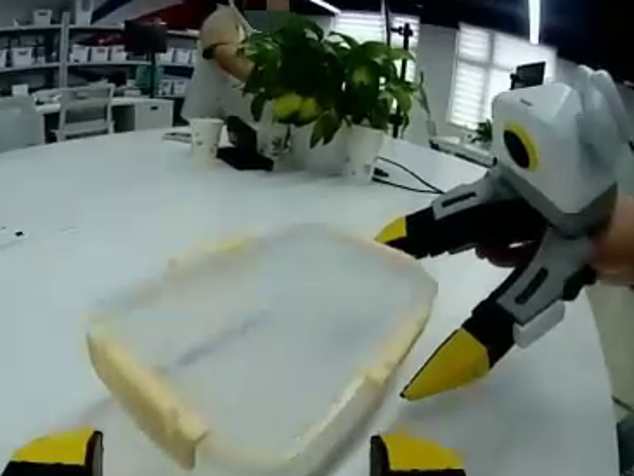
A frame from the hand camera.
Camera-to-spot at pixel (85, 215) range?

Roughly 1.2 feet.

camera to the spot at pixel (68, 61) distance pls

Roughly 13.1 feet.

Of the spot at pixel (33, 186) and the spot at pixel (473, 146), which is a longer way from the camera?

The spot at pixel (473, 146).

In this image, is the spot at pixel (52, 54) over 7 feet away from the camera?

Yes.

